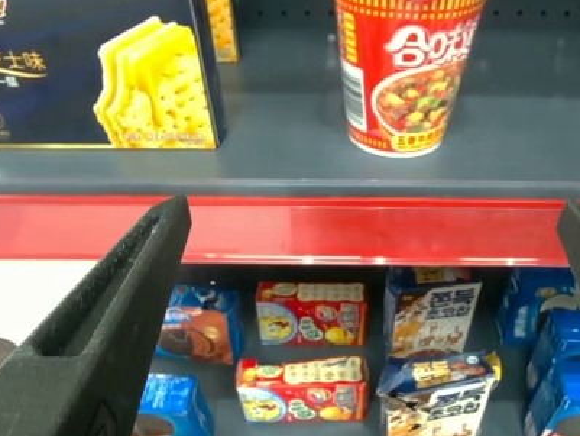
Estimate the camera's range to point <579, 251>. 0.11 metres
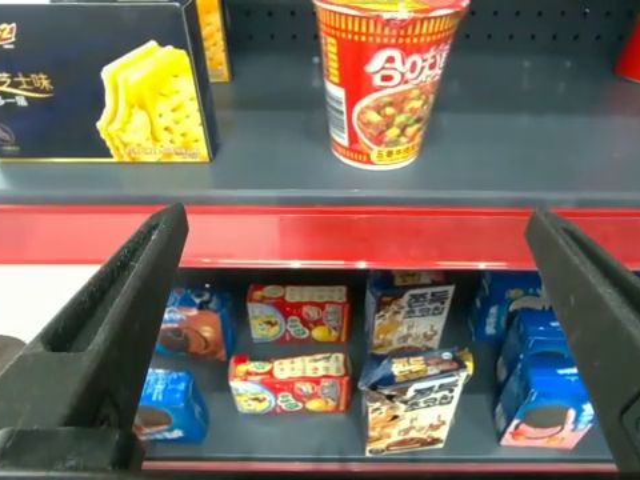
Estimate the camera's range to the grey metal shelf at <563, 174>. 0.30 metres
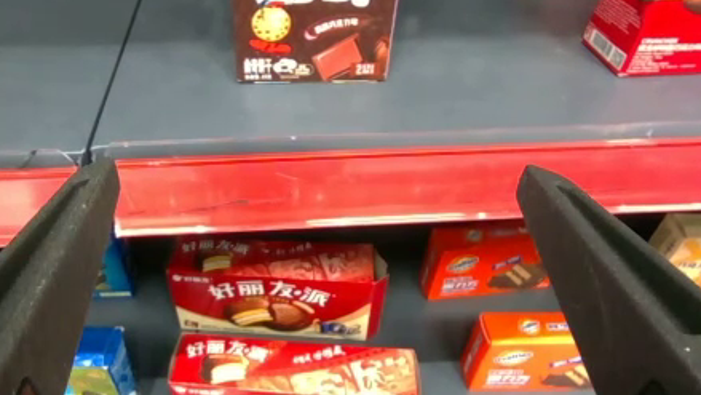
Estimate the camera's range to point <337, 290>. 0.61 metres
